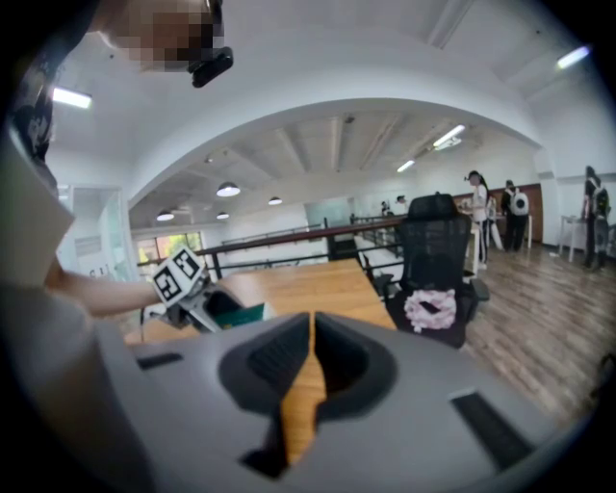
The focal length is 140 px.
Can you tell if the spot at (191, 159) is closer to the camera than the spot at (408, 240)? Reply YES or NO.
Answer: NO
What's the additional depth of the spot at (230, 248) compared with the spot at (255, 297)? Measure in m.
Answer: 0.69 m
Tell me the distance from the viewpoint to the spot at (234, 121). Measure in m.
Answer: 1.10 m
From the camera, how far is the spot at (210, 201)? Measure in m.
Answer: 5.24 m
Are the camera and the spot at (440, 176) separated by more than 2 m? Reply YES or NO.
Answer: YES
